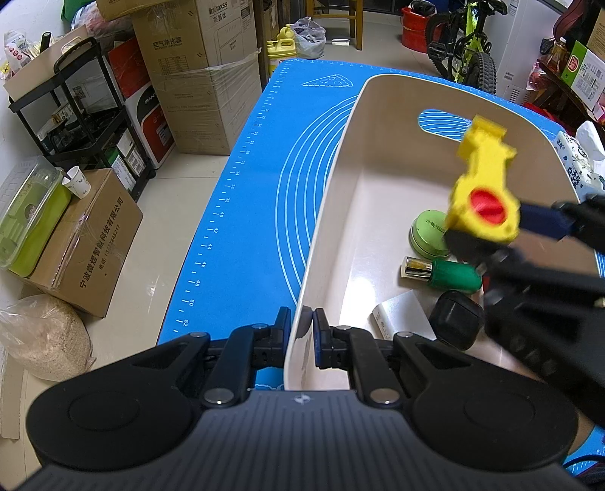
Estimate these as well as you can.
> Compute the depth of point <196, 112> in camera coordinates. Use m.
Roughly 0.827 m.
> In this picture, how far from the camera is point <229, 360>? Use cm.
Roughly 7.4 cm.
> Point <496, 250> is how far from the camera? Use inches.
Roughly 4.2 in.
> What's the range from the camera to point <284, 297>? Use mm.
Roughly 240 mm.
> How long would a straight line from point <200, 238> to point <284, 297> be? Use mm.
Roughly 106 mm.
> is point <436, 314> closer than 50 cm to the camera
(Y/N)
Y.
